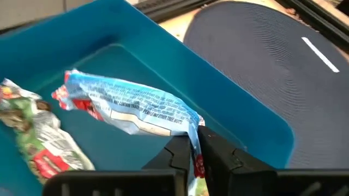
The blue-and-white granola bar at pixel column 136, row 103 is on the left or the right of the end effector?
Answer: left
